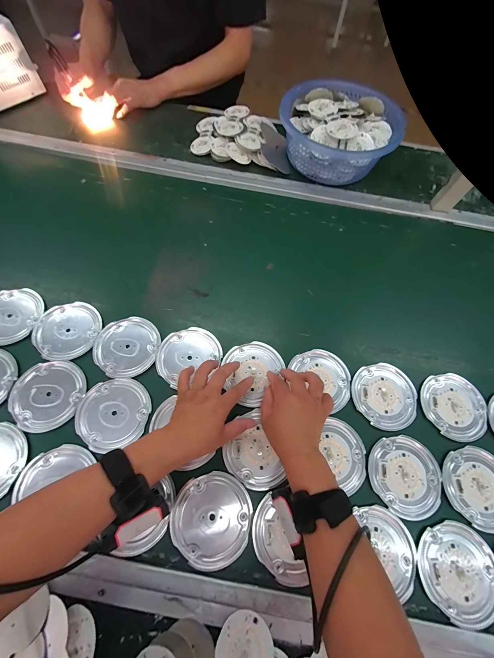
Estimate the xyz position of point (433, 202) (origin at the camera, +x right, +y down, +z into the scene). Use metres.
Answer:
(0.428, -0.290, 0.595)

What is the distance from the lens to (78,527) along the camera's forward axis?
0.237 m

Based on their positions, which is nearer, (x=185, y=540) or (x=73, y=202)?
(x=185, y=540)

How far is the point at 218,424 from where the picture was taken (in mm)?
329

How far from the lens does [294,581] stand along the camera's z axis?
1.070 feet

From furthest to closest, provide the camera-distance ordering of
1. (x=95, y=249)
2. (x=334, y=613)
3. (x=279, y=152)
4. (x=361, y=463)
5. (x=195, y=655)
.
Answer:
(x=279, y=152)
(x=95, y=249)
(x=361, y=463)
(x=195, y=655)
(x=334, y=613)

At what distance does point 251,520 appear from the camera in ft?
1.151

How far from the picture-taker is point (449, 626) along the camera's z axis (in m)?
0.315

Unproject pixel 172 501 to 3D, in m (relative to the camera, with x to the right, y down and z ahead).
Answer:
(-0.102, 0.235, 0.354)

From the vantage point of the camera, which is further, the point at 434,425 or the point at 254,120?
the point at 254,120

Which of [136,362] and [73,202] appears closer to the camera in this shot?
[136,362]

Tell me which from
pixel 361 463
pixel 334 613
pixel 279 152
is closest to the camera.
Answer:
pixel 334 613

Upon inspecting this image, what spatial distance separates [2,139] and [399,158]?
0.980m

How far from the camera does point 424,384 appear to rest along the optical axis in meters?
0.439

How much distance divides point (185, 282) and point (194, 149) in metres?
0.376

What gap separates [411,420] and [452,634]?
244mm

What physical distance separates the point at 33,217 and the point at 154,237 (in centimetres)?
30.0

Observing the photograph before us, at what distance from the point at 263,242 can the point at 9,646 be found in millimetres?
663

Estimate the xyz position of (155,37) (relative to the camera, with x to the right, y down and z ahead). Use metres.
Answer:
(-0.247, -0.790, 0.703)

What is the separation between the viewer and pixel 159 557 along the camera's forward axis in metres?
0.329

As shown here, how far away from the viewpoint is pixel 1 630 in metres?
0.289

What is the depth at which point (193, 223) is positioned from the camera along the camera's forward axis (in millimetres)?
552

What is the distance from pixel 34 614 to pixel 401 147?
1085mm
